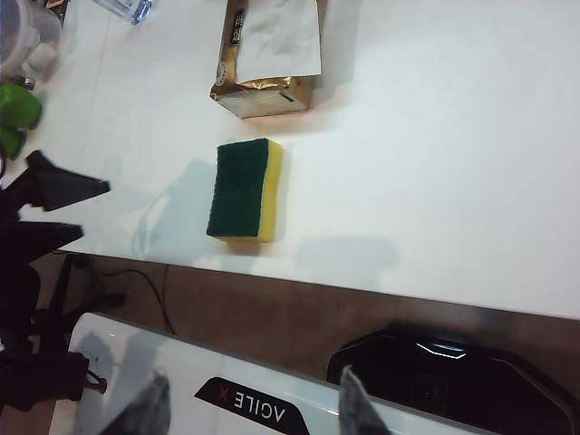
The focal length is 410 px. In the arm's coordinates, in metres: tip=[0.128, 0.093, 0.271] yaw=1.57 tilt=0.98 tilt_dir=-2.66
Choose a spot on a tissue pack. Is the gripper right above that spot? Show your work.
Tissue pack: pixel (267, 54)
Where the gripper would land: (562, 343)
Error right in the picture ≈ -0.157 m
Error up in the picture ≈ 0.269 m
Picture right, in the arm's axes = (cos(yaw), sin(yaw)) = (cos(1.57), sin(1.57)) = (0.001, 1.000)
Picture up, in the arm's axes = (-sin(yaw), cos(yaw)) = (-1.000, 0.001)
Move = error right · picture right + error up · picture up = -0.157 · (0.001, 1.000) + 0.269 · (-1.000, 0.001) = (-0.269, -0.157) m
Target = tip + move = (0.128, 0.093) + (-0.269, -0.157) = (-0.141, -0.064) m
Length of the move = √((-0.269)² + (-0.157)²) = 0.311 m
Lined up (within 0.02 m)? 0.311 ≥ 0.02, so no
